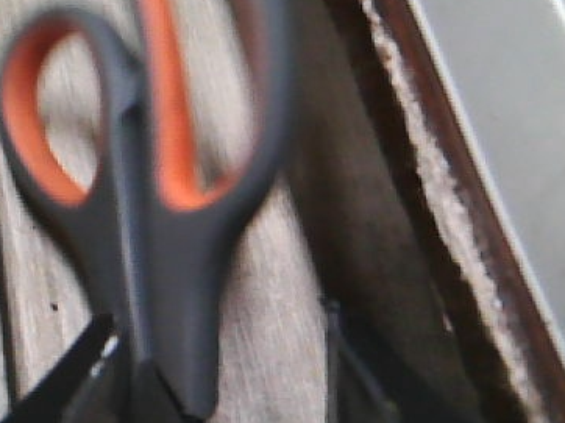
gripper to the scissors located at (x=150, y=234): go left or go right?
left
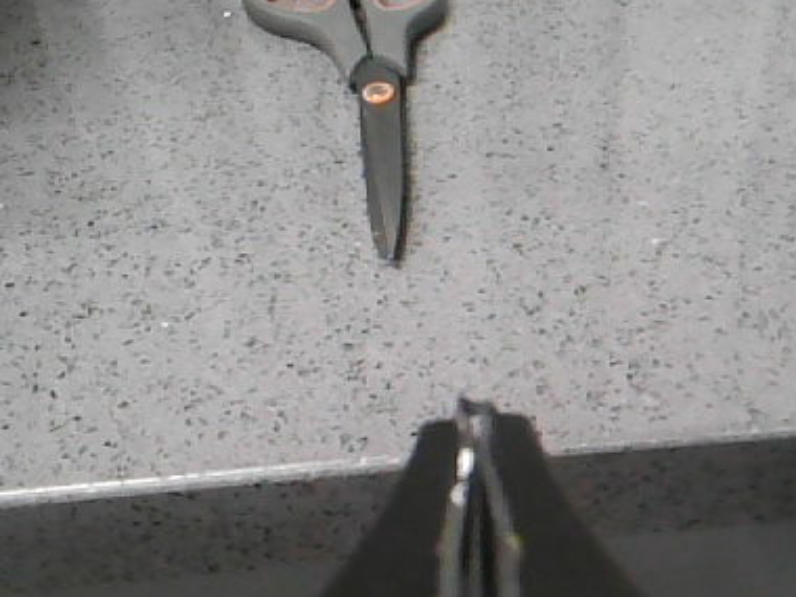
gripper to the scissors located at (x=369, y=47): go left or go right?
left
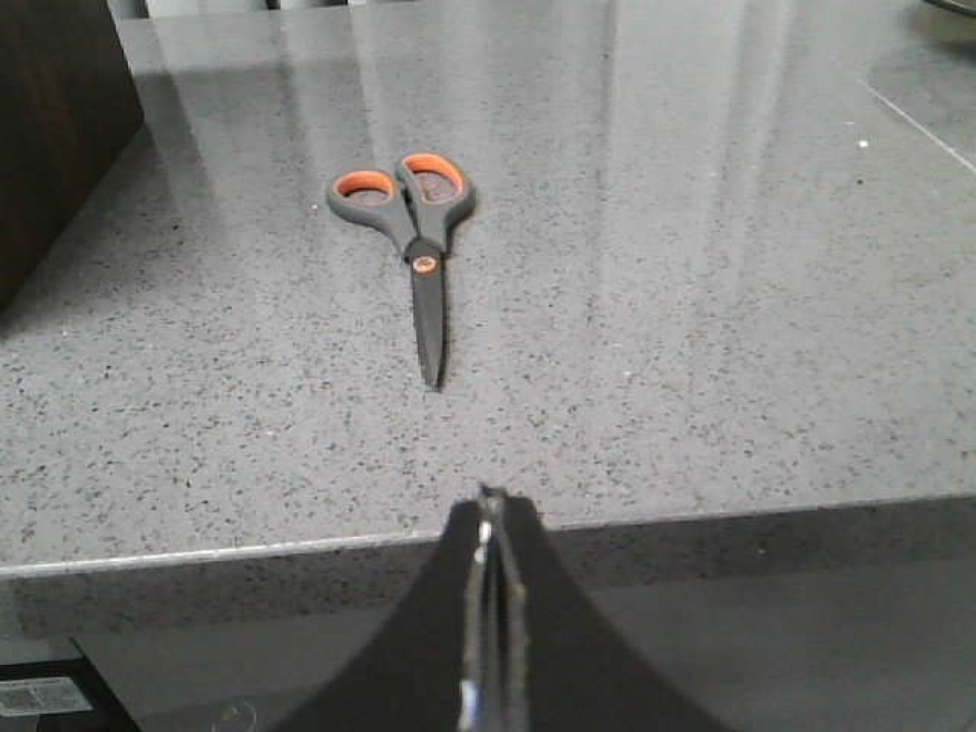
gripper to the scissors located at (x=415, y=209): go left or go right?
left
